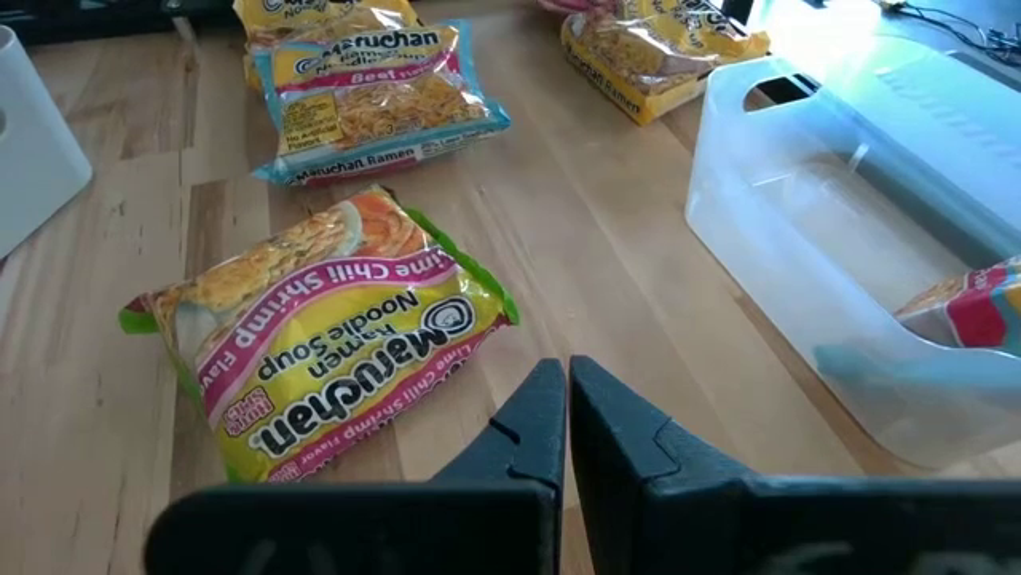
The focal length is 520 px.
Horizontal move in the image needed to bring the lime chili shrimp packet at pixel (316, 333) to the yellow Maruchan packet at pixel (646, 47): right.
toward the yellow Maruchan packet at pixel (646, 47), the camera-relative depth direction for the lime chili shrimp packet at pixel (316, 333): farther
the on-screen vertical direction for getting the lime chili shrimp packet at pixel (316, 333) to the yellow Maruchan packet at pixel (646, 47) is up
